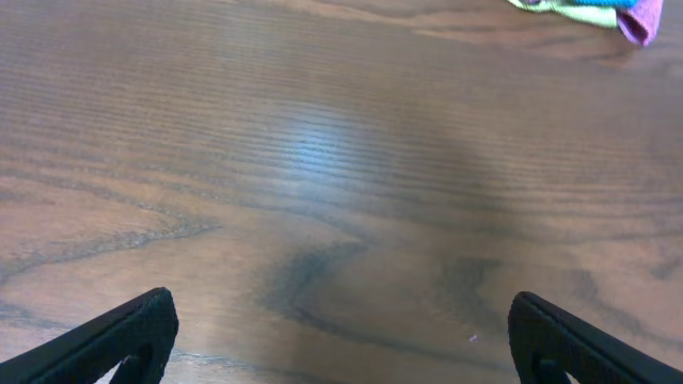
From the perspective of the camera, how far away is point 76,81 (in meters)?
0.215

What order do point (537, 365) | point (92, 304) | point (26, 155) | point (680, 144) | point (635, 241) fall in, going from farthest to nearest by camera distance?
point (680, 144), point (635, 241), point (26, 155), point (92, 304), point (537, 365)

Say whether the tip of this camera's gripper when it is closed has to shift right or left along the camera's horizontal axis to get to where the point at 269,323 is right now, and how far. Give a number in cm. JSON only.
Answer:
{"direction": "left", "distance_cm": 3.3}

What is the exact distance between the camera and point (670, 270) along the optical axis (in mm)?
208

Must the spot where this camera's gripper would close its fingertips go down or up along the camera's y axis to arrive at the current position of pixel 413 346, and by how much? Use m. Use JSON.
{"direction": "down", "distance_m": 0.042}

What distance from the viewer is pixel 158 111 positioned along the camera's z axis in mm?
213

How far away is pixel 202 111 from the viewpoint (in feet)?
0.711

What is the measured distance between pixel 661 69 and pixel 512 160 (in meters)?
0.190

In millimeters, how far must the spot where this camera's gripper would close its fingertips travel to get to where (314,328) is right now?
82

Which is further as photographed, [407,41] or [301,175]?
[407,41]

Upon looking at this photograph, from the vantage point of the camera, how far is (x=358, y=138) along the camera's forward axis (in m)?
0.222

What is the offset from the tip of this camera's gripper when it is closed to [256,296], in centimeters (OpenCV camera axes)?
(-4.1, 1.8, 7.8)

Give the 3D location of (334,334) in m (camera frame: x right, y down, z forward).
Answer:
(-0.002, 0.070, 0.169)

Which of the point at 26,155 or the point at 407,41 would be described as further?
the point at 407,41

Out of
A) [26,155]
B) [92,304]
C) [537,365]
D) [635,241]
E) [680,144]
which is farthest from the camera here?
[680,144]

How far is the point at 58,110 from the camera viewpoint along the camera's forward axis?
0.204 m

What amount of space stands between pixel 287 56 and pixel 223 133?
78 mm

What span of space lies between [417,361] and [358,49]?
8.29 inches

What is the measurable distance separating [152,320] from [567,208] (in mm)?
234

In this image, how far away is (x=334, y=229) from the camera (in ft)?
0.633

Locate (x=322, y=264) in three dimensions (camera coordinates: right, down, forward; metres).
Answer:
(-0.008, 0.039, 0.184)

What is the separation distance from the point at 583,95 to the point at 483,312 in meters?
0.198

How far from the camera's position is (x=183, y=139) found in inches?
8.12

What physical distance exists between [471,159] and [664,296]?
0.440 ft

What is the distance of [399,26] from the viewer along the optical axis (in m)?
0.276

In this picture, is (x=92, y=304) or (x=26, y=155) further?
(x=26, y=155)

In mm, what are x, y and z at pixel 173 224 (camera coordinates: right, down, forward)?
(-88, 18, 183)
